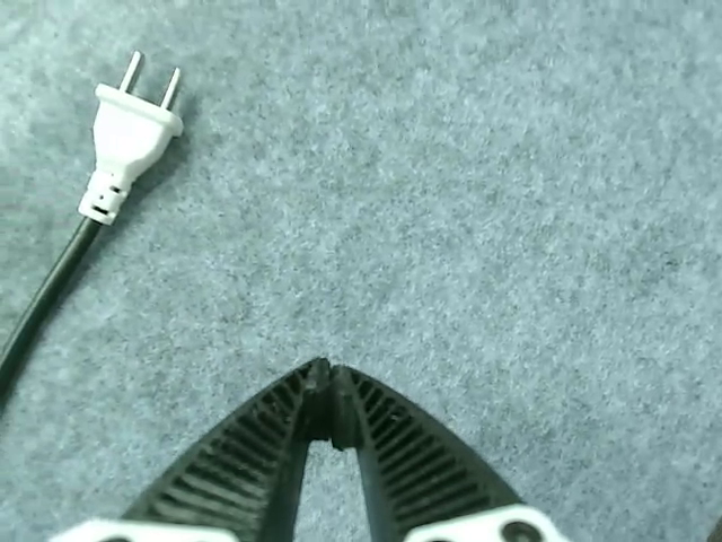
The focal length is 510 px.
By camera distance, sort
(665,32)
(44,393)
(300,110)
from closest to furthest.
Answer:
(44,393) → (300,110) → (665,32)

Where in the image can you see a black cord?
[44, 295]

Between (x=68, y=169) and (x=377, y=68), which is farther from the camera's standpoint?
(x=377, y=68)

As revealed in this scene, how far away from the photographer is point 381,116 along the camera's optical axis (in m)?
0.180

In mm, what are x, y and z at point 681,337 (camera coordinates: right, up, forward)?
(117, -25, 194)

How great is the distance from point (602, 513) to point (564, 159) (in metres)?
0.129

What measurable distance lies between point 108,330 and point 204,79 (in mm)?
86

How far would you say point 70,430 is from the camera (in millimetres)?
152

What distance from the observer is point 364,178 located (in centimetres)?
17.6

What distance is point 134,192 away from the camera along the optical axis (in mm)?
162

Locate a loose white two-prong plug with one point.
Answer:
[131, 127]

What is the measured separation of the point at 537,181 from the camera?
189 mm

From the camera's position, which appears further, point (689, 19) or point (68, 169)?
point (689, 19)

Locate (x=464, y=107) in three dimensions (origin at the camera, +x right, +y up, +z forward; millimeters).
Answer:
(33, 60, 186)

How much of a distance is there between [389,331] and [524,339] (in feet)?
0.161

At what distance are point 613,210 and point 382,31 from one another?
0.108m

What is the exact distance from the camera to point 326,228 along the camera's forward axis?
0.565ft

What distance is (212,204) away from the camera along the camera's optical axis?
166mm

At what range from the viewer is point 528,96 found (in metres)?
0.191
